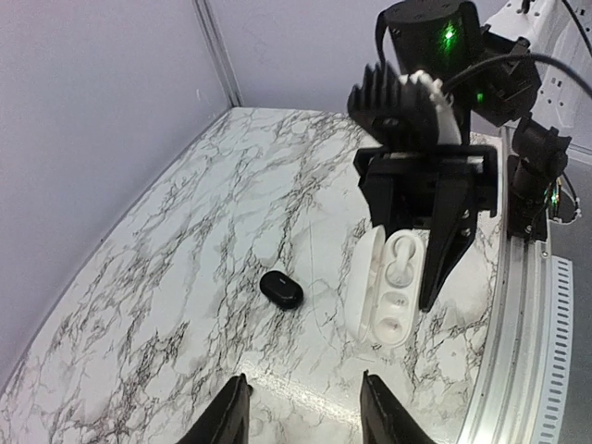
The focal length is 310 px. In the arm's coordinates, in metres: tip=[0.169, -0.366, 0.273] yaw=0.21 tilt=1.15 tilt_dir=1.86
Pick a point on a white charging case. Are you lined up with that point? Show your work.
White charging case: at (387, 268)
Spot straight below the gripper: (346, 432)
Error right in the image ≈ 0.039 m
Error up in the image ≈ 0.073 m
Image right, in the arm's axes = (cos(yaw), sin(yaw)) = (cos(0.21), sin(0.21)) = (0.978, 0.208)
Image up, in the arm's axes = (-sin(yaw), cos(yaw)) = (-0.208, 0.978)
Move = error right × image right + error up × image up = 0.039 × (0.978, 0.208) + 0.073 × (-0.208, 0.978) = (0.023, 0.080) m
New position = tip + move = (0.169, -0.366) + (0.023, 0.080) = (0.192, -0.286) m
Distance to move = √(0.023² + 0.080²) = 0.083 m
Lined up (within 0.02 m)? 0.083 ≥ 0.02, so no
